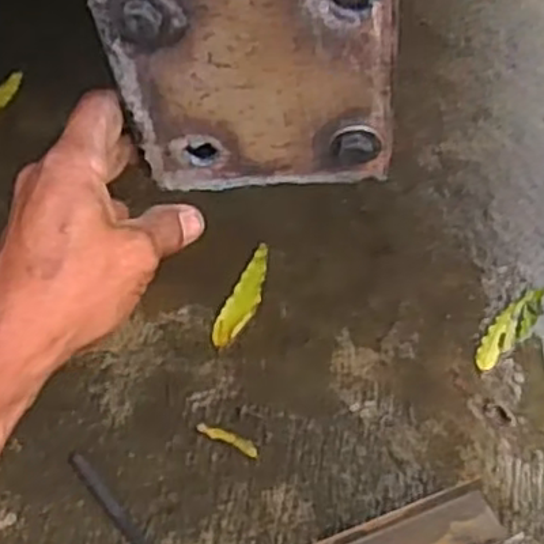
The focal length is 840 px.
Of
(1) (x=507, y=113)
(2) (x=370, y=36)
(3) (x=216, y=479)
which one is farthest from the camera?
(1) (x=507, y=113)

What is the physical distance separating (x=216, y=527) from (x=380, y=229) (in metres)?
0.507

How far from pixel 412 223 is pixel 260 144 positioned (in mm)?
803

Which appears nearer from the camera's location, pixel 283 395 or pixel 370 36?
pixel 370 36

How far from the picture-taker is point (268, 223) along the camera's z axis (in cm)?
121.0

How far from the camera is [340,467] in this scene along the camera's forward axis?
93.2 cm

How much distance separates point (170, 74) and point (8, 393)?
159mm

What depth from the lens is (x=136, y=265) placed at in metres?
0.398

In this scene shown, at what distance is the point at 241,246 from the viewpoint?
3.877 feet

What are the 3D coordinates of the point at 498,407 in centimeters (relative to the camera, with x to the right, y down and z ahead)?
(27.3, 16.4, 99.4)

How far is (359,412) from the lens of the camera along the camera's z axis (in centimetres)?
98.1

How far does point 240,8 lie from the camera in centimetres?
36.8

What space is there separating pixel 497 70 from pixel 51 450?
3.148ft

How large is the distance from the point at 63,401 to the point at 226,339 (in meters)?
0.215

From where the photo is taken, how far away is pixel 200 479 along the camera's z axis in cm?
92.7

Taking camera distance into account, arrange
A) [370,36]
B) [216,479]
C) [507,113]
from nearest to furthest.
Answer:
[370,36]
[216,479]
[507,113]

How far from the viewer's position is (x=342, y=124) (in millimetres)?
417

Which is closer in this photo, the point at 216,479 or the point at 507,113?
the point at 216,479

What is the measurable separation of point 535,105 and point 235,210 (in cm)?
53.3

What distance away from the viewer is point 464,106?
1.392 meters

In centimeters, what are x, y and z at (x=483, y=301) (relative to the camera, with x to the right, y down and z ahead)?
(27.7, 4.1, 110.2)

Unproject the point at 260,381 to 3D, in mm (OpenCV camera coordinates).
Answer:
(-14, 136, 1025)
